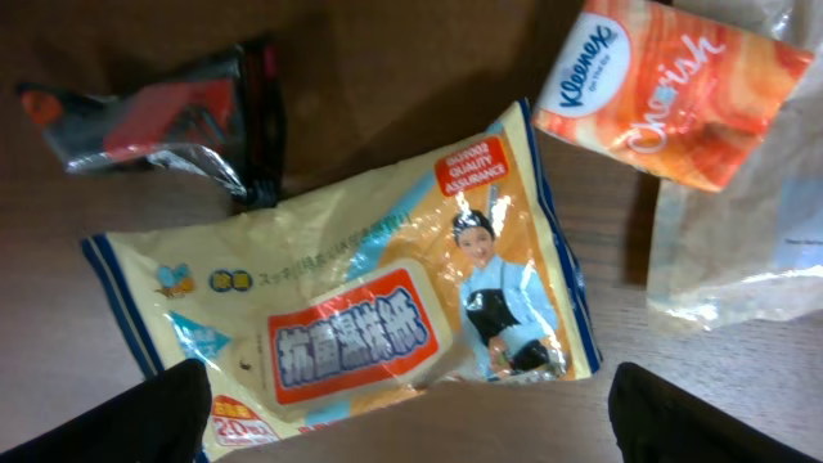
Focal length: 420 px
Operator: In which direction and by how much should the end effector translate sideways to align with the packet seen at [670, 85] in m? Roughly is fine. Just the number. Use signs: + is right.
Robot: +0.09
Operator: In this picture, how far from the camera is the packet seen at [670, 85] in m? Roughly is fine. Just the number.
Robot: 0.15
